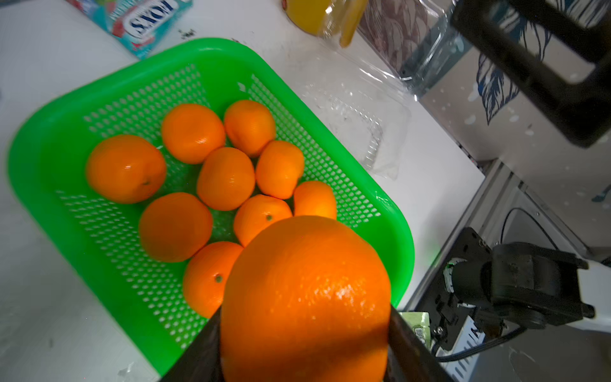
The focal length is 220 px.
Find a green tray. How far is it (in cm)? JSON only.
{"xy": [208, 72], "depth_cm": 28.9}
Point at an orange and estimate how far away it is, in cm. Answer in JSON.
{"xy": [306, 309], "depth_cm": 6.4}
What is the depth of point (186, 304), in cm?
23.0
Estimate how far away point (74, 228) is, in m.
0.184
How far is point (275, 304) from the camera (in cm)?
6.4
